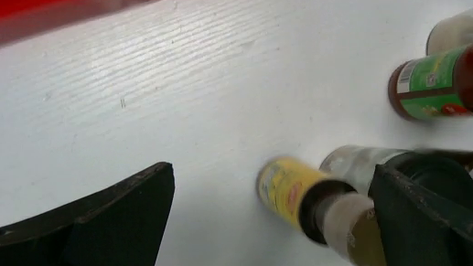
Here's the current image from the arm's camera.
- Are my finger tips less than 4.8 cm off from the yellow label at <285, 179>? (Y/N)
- N
